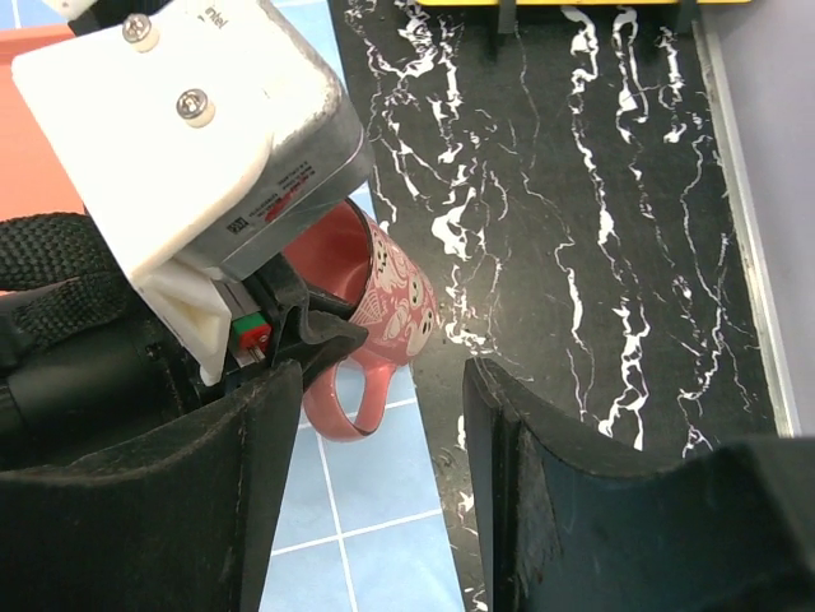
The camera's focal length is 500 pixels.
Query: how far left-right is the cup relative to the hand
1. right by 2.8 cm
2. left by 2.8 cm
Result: 2
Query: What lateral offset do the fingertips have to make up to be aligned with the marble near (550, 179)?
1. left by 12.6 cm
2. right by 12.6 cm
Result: 2
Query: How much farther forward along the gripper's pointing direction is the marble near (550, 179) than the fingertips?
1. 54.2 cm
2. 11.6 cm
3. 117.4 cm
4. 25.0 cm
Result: 4
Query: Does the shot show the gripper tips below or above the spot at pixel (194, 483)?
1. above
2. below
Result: 1
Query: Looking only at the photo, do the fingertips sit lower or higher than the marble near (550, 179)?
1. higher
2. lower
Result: 2
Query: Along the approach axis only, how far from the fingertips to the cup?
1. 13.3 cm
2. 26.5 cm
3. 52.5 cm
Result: 1
